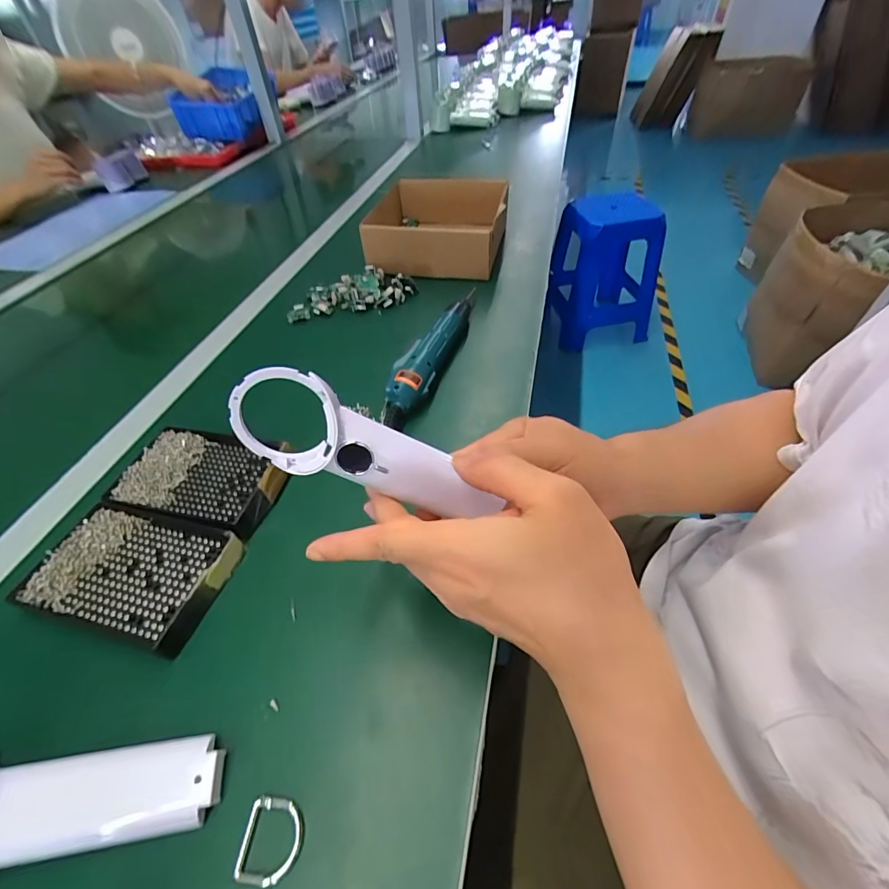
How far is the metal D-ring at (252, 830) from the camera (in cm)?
21.9
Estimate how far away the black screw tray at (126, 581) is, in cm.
31.5
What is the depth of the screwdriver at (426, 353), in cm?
46.9
